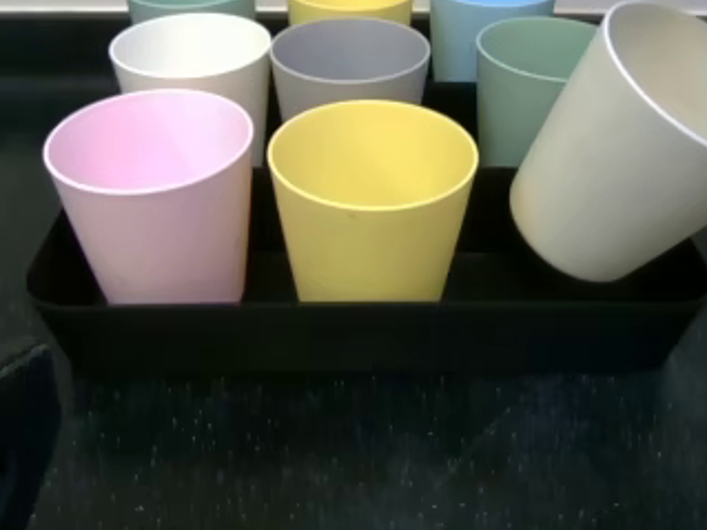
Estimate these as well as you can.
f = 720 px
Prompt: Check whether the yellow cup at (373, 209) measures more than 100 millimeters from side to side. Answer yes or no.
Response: No.

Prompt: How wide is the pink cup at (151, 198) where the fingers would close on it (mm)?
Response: 65 millimeters.

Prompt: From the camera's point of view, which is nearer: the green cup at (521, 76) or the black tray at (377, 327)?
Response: The black tray.

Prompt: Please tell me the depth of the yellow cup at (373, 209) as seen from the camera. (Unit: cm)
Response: 23.5 centimeters.

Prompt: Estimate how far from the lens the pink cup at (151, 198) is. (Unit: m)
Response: 0.237 meters.

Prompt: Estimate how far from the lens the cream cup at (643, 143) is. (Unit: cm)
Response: 21.7 centimeters.

